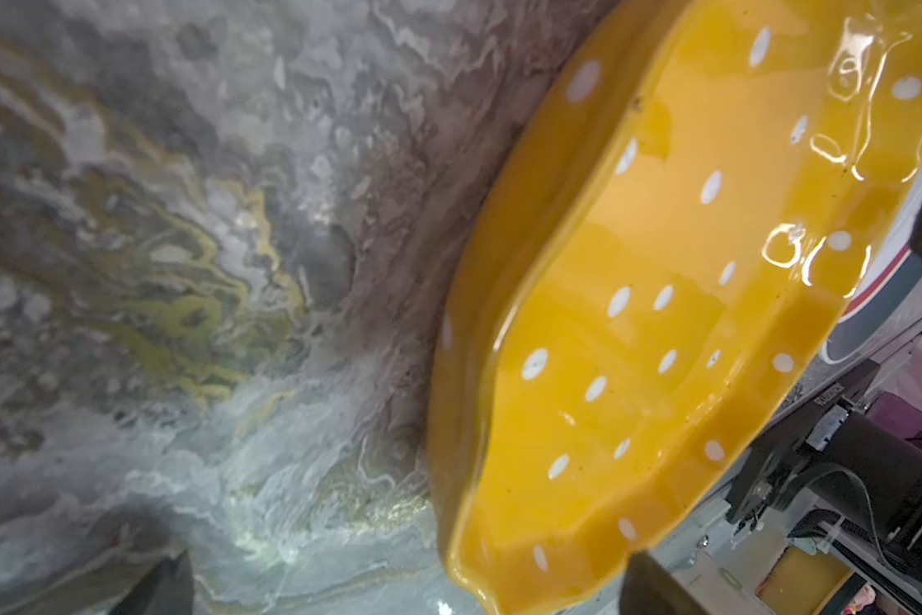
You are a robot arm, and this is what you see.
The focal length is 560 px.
> Give the lateral move that would center the gripper on the orange dotted plate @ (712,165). Tell me briefly.
Best guess: 3 inches to the right.
> How far away does the orange dotted plate sit from the point where this was shot? Tell me briefly.
About 5 inches.
